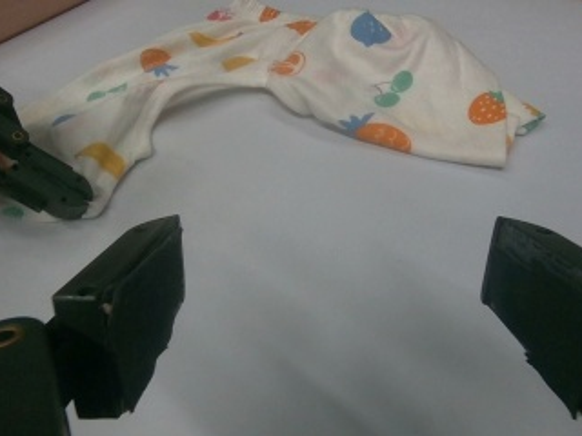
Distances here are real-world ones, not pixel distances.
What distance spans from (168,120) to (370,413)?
0.728ft

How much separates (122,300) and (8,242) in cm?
20.4

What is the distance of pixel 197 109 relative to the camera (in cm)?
27.9

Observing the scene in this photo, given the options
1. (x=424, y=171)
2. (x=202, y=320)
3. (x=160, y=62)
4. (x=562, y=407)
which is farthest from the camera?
(x=160, y=62)

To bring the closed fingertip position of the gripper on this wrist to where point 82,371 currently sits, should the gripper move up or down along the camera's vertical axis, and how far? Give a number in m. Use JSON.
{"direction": "down", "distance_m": 0.019}

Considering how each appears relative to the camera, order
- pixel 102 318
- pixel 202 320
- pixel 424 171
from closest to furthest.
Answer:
1. pixel 102 318
2. pixel 202 320
3. pixel 424 171

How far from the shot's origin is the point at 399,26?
268mm

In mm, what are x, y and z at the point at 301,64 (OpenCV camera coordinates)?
(7, -102, 262)

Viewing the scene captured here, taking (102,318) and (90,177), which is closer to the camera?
(102,318)

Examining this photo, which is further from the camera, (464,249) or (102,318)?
(464,249)

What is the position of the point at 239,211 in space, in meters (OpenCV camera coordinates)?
(-0.028, -0.004, 0.218)

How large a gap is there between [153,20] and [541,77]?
33.3 cm

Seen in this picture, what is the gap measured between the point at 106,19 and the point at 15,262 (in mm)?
287

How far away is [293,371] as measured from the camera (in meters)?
0.162

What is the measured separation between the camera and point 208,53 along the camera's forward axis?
0.322 meters

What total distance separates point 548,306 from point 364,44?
0.234 m

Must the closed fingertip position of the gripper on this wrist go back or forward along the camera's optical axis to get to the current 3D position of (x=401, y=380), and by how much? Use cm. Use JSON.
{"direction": "forward", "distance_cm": 4.3}

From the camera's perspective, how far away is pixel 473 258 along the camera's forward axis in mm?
184

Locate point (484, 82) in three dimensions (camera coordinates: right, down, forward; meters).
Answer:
(0.118, -0.083, 0.238)

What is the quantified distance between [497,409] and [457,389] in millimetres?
15

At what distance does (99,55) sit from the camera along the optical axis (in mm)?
344

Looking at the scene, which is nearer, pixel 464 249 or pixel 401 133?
pixel 464 249

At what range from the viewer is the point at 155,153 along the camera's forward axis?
25.6 centimetres

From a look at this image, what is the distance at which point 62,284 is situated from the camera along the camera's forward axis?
201 mm

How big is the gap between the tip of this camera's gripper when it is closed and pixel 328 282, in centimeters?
7.7

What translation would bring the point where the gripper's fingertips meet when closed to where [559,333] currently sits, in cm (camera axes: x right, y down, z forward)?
(4.0, 1.5, -4.0)

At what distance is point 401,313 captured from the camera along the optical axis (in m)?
0.172
